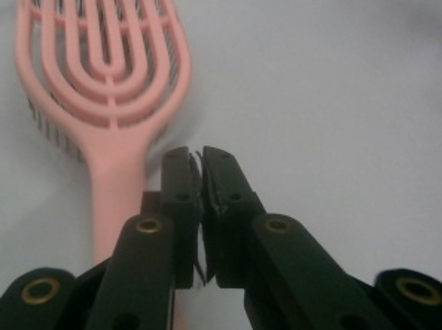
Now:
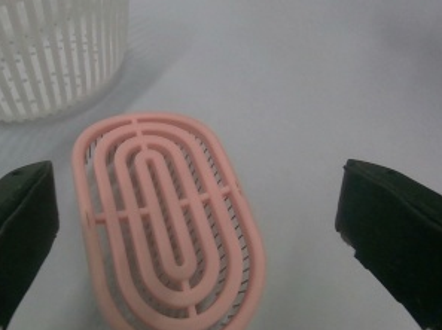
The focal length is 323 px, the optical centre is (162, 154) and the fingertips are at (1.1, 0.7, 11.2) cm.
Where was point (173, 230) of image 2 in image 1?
[108, 41]
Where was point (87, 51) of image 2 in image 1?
out of view
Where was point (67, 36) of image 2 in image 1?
out of view
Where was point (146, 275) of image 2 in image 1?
[71, 62]
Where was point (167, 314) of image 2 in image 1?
[85, 96]
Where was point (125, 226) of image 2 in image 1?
[60, 30]
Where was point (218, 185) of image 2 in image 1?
[158, 16]
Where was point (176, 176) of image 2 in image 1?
[121, 8]
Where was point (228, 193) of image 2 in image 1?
[167, 24]
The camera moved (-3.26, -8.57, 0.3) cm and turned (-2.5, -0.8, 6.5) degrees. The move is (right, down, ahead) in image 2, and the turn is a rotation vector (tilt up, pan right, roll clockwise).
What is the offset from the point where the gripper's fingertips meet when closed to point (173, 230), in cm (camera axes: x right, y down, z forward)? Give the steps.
In image 1: (108, 41)
Lens distortion: small
Corrected for the turn = (108, 41) rotated by (2.5, 0.8, -6.5) degrees = (98, 32)
Shift in y = 32 − 230 = -198 px
Pixels from centre = 32 − 154 = -122 px
Depth = (focal length × move down − pixels from centre × move ahead) / shift = (323 × (-8.57) − (-122) × 0.3) / (-198) = (-2768.11 − (-36.6)) / (-198) = -2731.51 / (-198) = 13.8 cm
Right of the camera = (x − centre x) × depth / focal length = (173 − 162) × 13.8 / 323 = 0.5 cm
Down from the camera = (y − centre y) × depth / focal length = (230 − 154) × 13.8 / 323 = 3.2 cm
Offset = (right, down, depth) − fingertips = (0.5, 3.2, 13.8) − (1.1, 0.7, 11.2) = (-0.6, 2.5, 2.6) cm
Between the fingers? no
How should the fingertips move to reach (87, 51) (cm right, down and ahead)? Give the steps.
In image 1: out of view, so can't triangulate
Depth by eye ≈ 17.0 cm
Right of the camera = (x − centre x) × depth / focal length = (87 − 162) × 17.0 / 323 = -3.9 cm
Down from the camera = (y − centre y) × depth / focal length = (51 − 154) × 17.0 / 323 = -5.4 cm
Offset = (right, down, depth) − fingertips = (-3.9, -5.4, 17.0) − (1.1, 0.7, 11.2) = (-5.0, -6.1, 5.8) cm
Between the fingers? no
